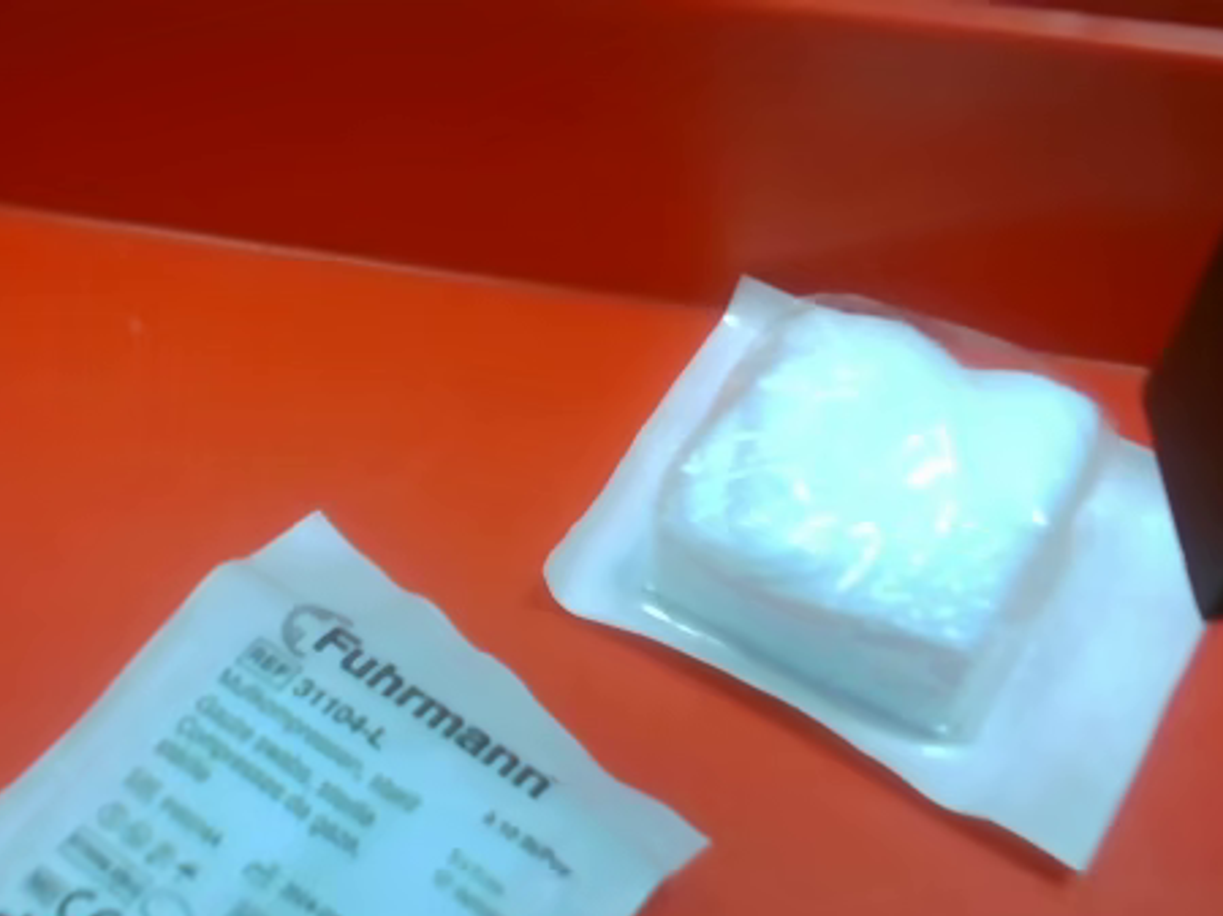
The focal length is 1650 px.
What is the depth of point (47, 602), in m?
0.250
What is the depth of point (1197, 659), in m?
0.244
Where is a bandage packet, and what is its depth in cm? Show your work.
Position in the image: (868, 515)
Opposite edges: (658, 408), (1177, 677)
Size in pixels = sqrt((1177 - 658)**2 + (677 - 408)**2) = 585 px
Actual size ~ 8.6 cm
Distance = focal length * actual size / size in pixels = 1650 * 8.6 / 585 = 24.3 cm
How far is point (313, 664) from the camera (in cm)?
21.0
